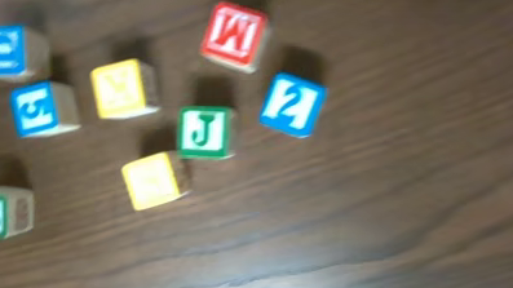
[request] After turning this image a quarter turn counterclockwise, is the green cube seen at (206, 120) above or below the yellow cube seen at (122, 79)?
[reply] above
[request] For someone standing opposite the camera and facing it, is the yellow cube seen at (122, 79) to their right or left of the green cube seen at (206, 120)?
[reply] right
